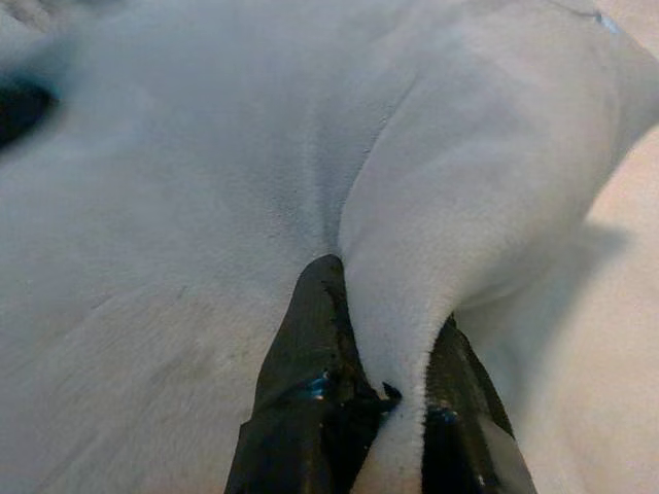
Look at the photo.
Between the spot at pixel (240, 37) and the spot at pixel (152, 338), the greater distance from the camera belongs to the spot at pixel (240, 37).
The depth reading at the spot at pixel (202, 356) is nine centimetres.
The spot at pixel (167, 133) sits twelve centimetres from the camera.
